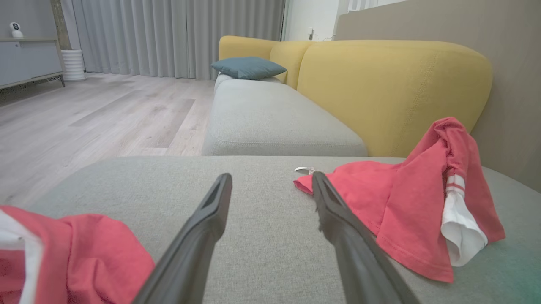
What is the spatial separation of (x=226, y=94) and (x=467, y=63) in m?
0.913

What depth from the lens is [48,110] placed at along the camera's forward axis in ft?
5.029

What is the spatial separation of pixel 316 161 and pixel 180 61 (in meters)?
3.529

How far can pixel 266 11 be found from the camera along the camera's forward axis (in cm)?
312.5

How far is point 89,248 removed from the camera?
0.157 meters

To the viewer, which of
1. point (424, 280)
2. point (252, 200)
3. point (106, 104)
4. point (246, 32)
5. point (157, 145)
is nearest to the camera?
point (424, 280)

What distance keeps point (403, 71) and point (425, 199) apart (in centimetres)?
56.0

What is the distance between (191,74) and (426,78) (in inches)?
137.18

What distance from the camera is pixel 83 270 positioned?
138mm

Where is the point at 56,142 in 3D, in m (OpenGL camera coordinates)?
(-1.234, 0.110, -1.132)

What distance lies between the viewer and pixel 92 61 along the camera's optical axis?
3.000m

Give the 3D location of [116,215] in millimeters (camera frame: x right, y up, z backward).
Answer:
(-205, -73, -268)

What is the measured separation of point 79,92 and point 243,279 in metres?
2.813

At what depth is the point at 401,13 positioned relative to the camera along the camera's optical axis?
3.324 ft

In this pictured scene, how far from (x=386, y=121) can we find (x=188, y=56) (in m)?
3.410

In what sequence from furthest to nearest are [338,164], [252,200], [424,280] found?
[338,164]
[252,200]
[424,280]

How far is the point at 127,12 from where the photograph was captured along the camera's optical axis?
9.216 ft

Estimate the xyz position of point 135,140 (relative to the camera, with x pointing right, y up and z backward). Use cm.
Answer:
(-83.0, 12.5, -125.4)

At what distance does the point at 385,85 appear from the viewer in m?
0.699

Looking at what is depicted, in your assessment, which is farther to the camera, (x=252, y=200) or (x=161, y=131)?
(x=161, y=131)

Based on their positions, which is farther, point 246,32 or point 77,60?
point 246,32

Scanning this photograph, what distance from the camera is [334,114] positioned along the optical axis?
101.6cm

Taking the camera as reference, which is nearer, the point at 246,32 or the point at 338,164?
the point at 338,164
